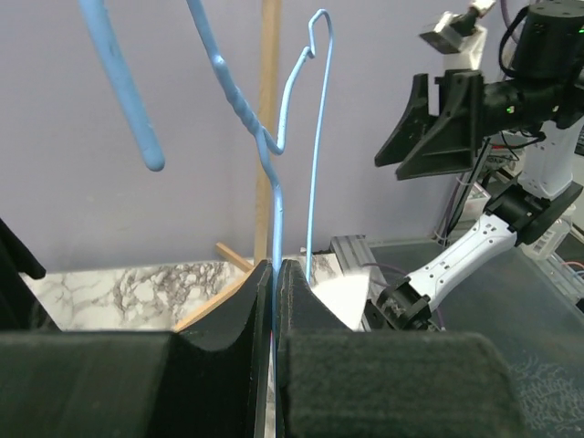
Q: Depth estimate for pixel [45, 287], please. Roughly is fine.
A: 730 millimetres.
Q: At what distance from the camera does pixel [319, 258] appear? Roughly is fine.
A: 864 millimetres.
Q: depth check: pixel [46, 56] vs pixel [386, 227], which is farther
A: Pixel [386, 227].
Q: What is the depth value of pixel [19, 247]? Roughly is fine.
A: 514 millimetres.
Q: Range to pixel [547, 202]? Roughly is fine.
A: 572 millimetres.
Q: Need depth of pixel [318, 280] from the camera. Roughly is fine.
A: 809 millimetres.
